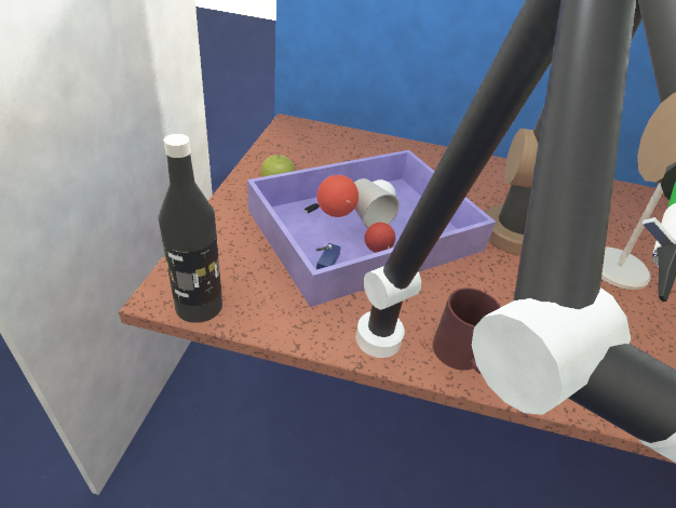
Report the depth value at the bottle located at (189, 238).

I'd estimate 25.0 inches.

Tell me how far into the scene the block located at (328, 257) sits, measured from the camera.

34.0 inches.

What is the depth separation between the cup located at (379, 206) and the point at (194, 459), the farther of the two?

Something like 17.3 inches.

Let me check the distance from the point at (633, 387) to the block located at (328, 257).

25.6 inches or so.

